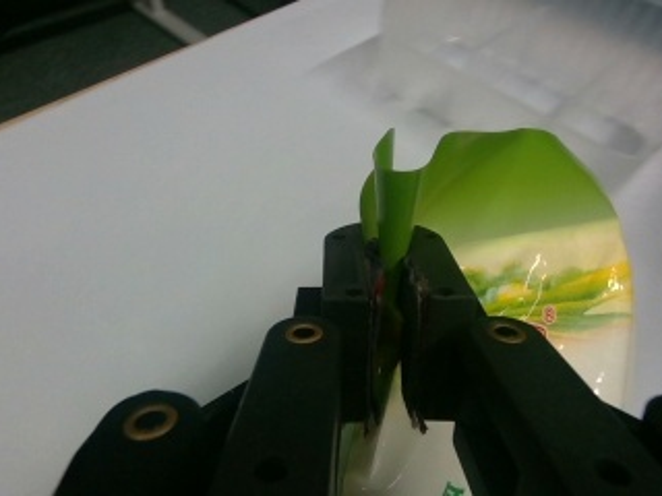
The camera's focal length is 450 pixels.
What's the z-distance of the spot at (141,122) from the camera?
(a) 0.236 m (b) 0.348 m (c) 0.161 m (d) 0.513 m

b

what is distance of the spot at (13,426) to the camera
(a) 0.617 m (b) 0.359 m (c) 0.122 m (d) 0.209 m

d

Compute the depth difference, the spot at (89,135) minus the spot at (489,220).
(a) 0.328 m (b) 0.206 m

b

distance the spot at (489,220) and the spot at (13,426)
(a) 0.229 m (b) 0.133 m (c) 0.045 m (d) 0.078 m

a

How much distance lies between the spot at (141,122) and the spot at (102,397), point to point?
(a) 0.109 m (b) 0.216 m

b

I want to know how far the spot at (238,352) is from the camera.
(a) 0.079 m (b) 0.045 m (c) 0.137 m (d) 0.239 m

d

